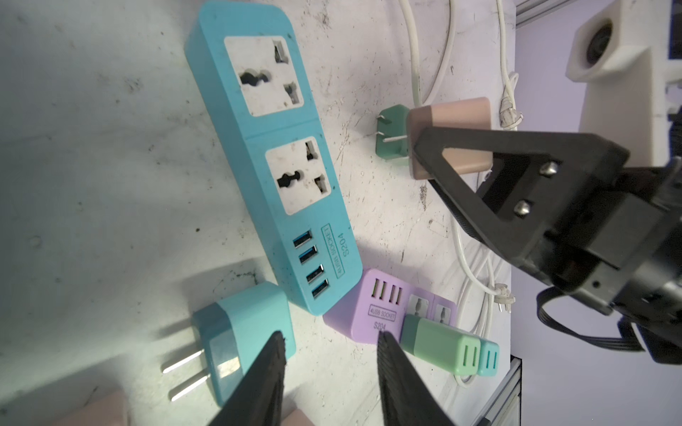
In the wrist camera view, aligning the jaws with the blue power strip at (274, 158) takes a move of 30 mm to the left and 54 mm up.
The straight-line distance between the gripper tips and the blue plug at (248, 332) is 51 mm.
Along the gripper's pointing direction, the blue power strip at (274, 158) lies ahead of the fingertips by 61 mm.
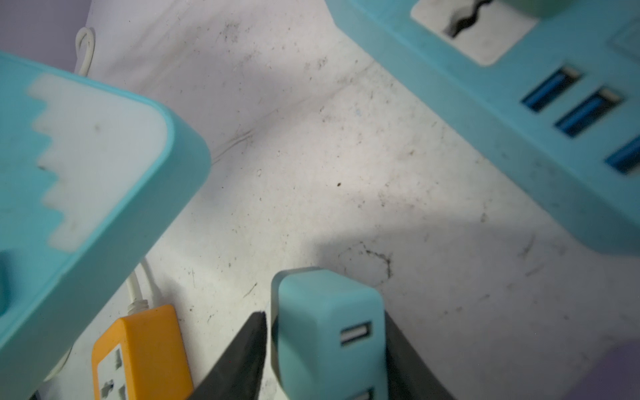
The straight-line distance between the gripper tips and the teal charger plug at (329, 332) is 33 mm.
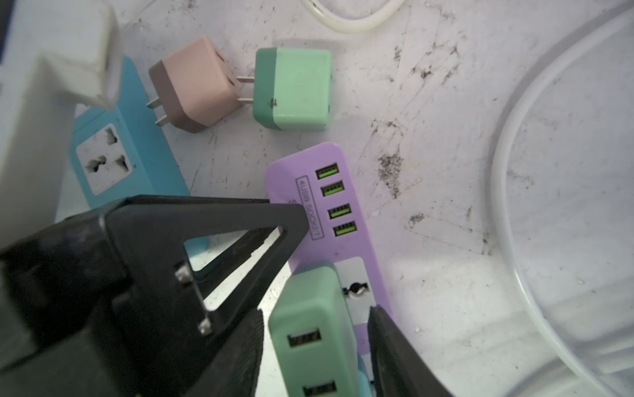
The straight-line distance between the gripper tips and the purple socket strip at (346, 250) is 40 mm.
